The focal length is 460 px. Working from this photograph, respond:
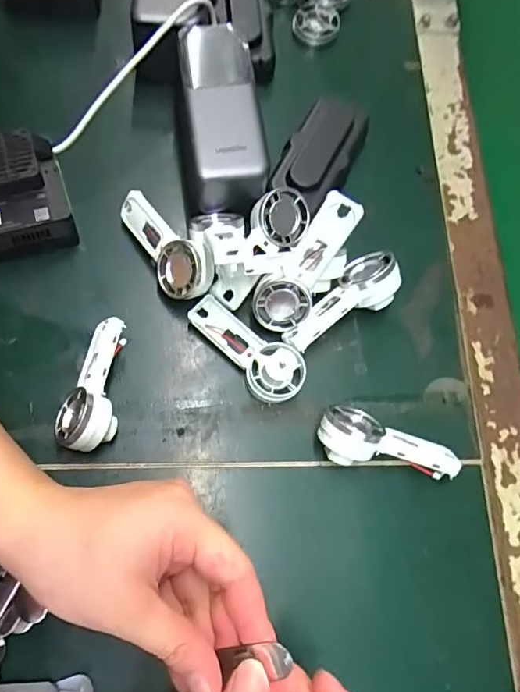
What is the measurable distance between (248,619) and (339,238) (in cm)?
23.1

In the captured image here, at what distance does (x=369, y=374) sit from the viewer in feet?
1.160

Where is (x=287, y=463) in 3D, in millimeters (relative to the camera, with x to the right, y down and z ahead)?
(16, 86, 316)

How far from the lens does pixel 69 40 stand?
42.1cm

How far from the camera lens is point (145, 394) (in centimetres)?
31.8

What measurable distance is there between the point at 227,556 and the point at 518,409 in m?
0.263

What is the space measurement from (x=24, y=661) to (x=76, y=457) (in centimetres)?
13.1

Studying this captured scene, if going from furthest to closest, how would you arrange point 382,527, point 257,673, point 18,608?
point 382,527
point 18,608
point 257,673

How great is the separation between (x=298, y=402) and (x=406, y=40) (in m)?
0.349

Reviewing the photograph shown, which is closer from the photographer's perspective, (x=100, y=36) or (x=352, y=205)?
(x=352, y=205)

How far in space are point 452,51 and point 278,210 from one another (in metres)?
0.261

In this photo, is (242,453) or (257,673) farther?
(242,453)

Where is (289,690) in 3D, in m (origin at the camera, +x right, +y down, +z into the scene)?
(0.014, 0.173, 0.207)

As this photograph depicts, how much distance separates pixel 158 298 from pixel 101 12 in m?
0.261

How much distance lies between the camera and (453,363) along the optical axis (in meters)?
0.366

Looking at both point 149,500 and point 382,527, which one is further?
point 382,527

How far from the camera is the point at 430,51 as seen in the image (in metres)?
0.483

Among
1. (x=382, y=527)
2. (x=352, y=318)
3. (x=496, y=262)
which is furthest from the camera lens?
(x=496, y=262)

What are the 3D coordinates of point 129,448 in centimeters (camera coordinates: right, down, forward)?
(-9.3, 7.4, 30.2)

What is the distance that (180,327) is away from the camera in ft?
1.122

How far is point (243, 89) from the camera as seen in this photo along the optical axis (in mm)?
368

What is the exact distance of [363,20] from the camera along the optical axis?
476 millimetres

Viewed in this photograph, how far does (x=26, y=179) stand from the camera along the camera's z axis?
0.320 meters
